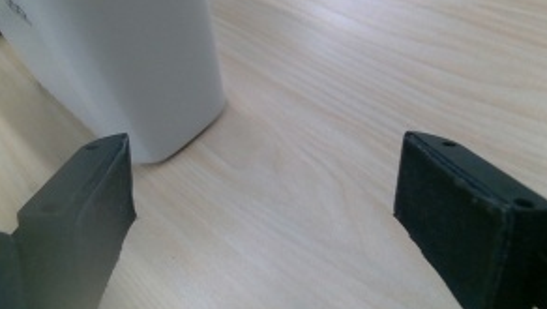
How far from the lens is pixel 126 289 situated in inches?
6.85

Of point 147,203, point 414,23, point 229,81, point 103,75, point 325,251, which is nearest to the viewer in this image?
point 103,75

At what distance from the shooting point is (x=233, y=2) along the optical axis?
1.002 feet

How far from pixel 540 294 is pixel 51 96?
276 mm

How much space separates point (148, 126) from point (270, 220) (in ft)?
0.237

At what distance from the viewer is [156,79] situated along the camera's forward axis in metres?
0.174

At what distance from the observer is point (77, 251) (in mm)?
66

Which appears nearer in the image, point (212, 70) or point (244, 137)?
point (212, 70)

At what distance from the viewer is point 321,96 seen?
0.776 feet

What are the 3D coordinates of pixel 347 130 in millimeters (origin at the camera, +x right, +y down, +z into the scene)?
(38, -13, 220)

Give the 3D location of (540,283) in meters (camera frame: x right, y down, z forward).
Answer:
(0.044, 0.022, 0.074)

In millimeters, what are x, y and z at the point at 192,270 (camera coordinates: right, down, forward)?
(-36, 51, 178)

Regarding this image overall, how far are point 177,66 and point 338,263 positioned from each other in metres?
0.110

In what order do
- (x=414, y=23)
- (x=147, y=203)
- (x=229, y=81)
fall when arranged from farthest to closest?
(x=414, y=23) → (x=229, y=81) → (x=147, y=203)

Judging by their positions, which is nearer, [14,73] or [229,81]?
[229,81]

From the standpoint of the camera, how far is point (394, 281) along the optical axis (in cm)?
17.1

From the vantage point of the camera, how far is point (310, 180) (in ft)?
0.664

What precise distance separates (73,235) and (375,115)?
0.186 metres

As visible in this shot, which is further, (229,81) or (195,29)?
(229,81)

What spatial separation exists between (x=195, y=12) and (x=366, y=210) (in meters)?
0.116

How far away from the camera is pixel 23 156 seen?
0.230 meters

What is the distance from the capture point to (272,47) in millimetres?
268

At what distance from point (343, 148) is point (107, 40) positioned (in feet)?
0.409
